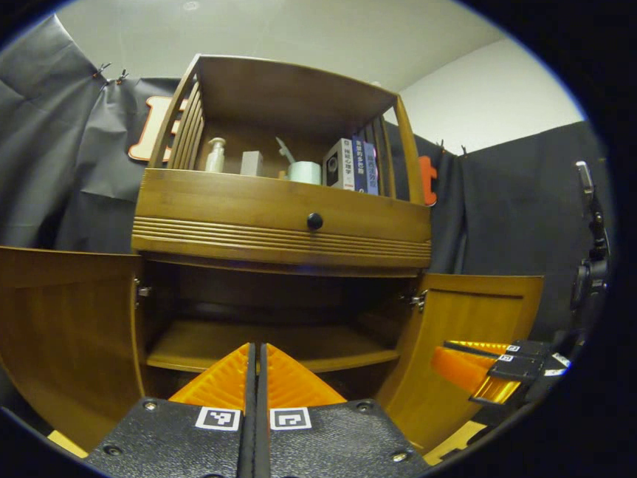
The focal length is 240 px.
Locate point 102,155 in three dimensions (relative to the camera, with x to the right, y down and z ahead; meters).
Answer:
(-0.706, -0.332, 0.499)

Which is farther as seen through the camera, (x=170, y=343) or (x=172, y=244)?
(x=170, y=343)

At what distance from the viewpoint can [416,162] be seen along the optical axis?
48.1 centimetres

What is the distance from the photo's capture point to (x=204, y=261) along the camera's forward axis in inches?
11.57

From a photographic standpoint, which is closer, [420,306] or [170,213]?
[170,213]

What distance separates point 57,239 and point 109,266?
501mm

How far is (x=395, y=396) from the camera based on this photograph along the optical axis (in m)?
0.395

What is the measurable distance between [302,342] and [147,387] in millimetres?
359

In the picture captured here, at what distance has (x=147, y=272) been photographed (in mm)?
322

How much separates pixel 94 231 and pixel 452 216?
1.484 m

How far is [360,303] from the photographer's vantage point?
0.643m

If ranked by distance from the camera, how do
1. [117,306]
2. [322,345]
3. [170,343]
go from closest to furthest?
[117,306]
[170,343]
[322,345]

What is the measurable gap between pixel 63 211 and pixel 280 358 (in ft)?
2.547

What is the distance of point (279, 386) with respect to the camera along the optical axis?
0.089 m

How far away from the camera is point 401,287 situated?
484mm

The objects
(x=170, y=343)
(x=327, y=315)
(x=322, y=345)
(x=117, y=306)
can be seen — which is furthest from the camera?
(x=327, y=315)

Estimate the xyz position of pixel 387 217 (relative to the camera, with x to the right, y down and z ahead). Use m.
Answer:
(0.116, -0.039, 0.383)

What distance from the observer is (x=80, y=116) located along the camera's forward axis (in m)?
0.389

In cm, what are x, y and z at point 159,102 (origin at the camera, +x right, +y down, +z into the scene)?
(-60.4, -64.8, 64.5)

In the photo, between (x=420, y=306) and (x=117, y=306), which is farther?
(x=420, y=306)

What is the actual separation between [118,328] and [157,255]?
139mm

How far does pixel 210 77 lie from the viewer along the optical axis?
0.469m

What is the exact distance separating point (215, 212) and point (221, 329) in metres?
0.404
